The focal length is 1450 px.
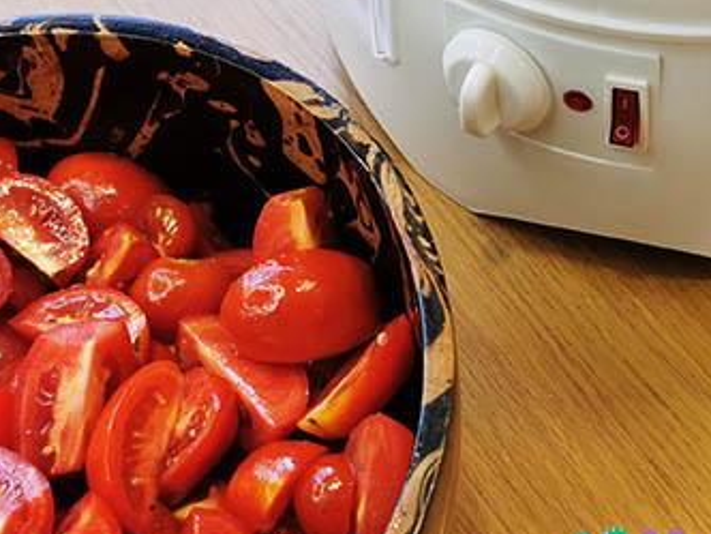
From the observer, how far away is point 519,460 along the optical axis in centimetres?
54

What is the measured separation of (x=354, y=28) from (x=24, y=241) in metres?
0.18

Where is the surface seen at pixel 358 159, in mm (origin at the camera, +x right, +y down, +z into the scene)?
(1, -32, 436)

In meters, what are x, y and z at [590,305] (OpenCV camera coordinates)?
(0.09, 0.02, 0.58)

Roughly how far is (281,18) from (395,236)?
29 centimetres

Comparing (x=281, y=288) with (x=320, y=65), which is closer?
(x=281, y=288)

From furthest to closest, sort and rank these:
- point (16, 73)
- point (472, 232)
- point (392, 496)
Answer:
point (472, 232)
point (16, 73)
point (392, 496)

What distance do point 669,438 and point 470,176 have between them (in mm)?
135

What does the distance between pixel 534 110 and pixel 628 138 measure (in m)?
0.04

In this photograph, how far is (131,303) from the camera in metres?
0.47

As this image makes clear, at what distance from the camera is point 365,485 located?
41 cm

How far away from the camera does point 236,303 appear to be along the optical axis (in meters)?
0.45

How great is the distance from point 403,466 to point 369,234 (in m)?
0.08

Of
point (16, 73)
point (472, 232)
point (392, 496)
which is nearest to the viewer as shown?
point (392, 496)

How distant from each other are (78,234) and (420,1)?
0.49 ft

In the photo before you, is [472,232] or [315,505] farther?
[472,232]

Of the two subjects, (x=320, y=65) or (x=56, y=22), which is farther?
(x=320, y=65)

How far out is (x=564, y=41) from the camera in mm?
494

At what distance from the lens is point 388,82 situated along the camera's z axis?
23.5 inches

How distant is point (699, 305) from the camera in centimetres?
58

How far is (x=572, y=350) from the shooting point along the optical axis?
1.87 ft

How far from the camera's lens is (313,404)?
46cm

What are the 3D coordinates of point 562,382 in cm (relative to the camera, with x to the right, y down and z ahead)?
(8, 4, 56)
